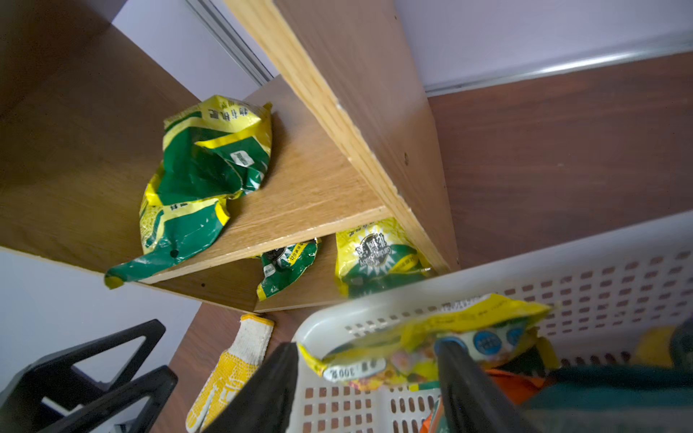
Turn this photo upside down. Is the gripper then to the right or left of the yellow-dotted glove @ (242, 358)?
left
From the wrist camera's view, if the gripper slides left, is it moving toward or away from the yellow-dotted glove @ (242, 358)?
toward
